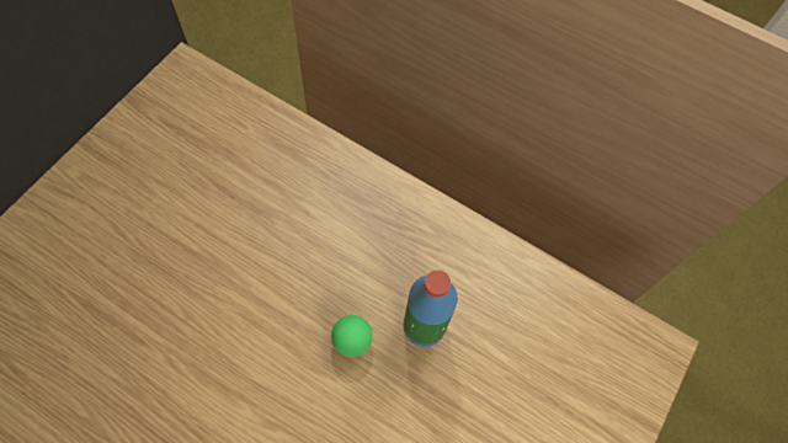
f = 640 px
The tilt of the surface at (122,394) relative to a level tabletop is 0 deg.
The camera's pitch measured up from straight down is 25 deg.
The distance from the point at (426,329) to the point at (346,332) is 10.8 cm.
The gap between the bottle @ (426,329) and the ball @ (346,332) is 4.6 cm.
